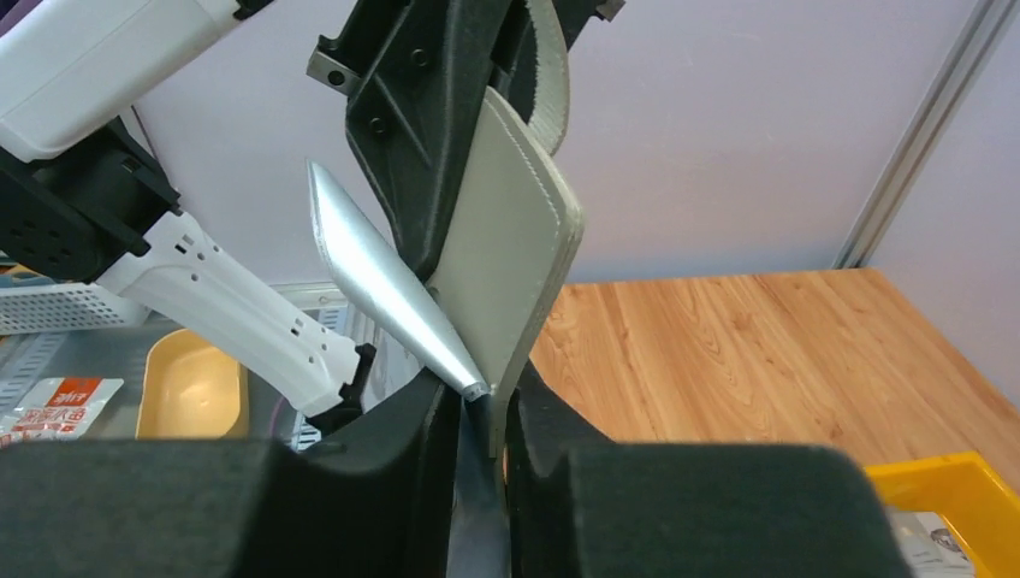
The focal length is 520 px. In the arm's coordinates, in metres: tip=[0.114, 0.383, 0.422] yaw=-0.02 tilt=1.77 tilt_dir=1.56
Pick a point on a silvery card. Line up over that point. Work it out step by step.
Silvery card: at (373, 277)
Spot straight below the gripper: below the image
Error right in the image ≈ -0.027 m
Error up in the image ≈ -0.010 m, ignoring height (the point only appears above the landing spot because of the viewpoint)
Image right, in the arm's axes = (cos(yaw), sin(yaw)) = (cos(-0.02), sin(-0.02)) = (1.000, -0.020)
Image up, in the arm's axes = (-sin(yaw), cos(yaw)) = (0.020, 1.000)
Move = error right × image right + error up × image up = -0.027 × (1.000, -0.020) + (-0.010) × (0.020, 1.000) = (-0.027, -0.009) m
Target = tip + move = (0.114, 0.383) + (-0.027, -0.009) = (0.087, 0.374) m
Length of the move = √((-0.027)² + (-0.009)²) = 0.028 m
Lined up to begin with (within 0.02 m)? 0.028 ≥ 0.02, so no
